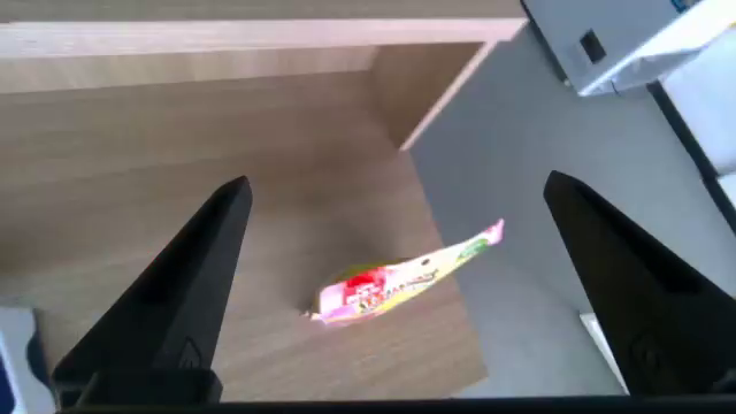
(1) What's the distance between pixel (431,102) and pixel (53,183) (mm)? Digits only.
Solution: 452
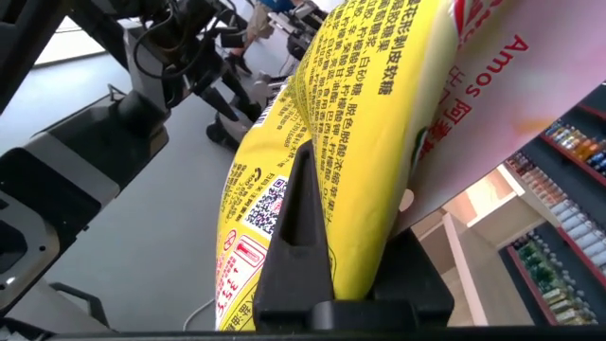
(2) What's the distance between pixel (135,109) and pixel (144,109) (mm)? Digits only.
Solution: 17
